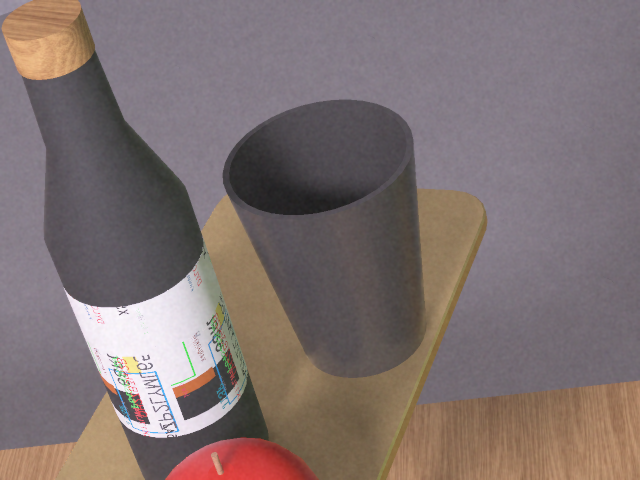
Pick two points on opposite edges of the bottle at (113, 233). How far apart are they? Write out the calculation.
Actual span ≈ 5.8 cm
Endpoints: (51, 257), (191, 204)
Apparent span = √((191 - 51)² + (257 - 204)²) = 150 px
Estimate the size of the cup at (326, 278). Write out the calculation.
Actual span ≈ 12.6 cm
Endpoints: (314, 103), (333, 375)
Apparent span = √((333 - 314)² + (375 - 103)²) = 273 px
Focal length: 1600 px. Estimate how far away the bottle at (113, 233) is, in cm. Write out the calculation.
Depth = focal length × actual span / apparent span = 1600 × 5.8 / 150 = 61.9 cm
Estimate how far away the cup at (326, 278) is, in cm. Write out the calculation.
Depth = focal length × actual span / apparent span = 1600 × 12.6 / 273 = 73.8 cm
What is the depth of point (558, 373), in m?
2.102
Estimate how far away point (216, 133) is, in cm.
270.6
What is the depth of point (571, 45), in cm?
268.1
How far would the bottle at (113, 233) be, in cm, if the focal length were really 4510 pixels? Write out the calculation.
Depth = focal length × actual span / apparent span = 4510 × 5.8 / 150 = 174.4 cm
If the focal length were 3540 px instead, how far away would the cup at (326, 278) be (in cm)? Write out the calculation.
Depth = focal length × actual span / apparent span = 3540 × 12.6 / 273 = 163.4 cm
